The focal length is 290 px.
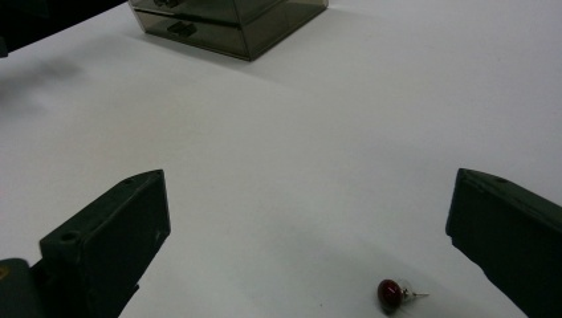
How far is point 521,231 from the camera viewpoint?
0.211 feet

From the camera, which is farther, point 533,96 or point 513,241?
point 533,96

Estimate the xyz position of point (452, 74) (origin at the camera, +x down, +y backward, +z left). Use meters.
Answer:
(-0.062, -0.212, -0.127)

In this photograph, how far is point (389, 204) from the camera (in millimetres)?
150

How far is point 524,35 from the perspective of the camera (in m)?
0.23

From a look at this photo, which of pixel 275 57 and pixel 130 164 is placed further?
pixel 275 57

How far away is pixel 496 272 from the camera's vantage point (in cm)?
7.3

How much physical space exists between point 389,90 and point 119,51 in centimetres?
36.2

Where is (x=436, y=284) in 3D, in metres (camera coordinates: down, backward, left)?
(0.052, -0.119, -0.065)

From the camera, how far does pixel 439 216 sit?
0.14 metres

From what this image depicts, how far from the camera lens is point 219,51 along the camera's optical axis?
1.018 ft

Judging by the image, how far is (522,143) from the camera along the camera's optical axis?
15.8 cm

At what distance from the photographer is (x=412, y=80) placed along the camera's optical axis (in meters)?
0.22

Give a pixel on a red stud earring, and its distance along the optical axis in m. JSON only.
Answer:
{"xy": [393, 293], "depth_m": 0.114}

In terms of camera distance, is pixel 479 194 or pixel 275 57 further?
pixel 275 57

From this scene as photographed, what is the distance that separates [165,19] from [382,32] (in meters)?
0.25

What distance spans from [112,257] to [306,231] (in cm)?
10.2

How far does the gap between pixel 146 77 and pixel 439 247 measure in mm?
314

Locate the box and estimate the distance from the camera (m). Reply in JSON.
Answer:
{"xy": [232, 20], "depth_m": 0.261}
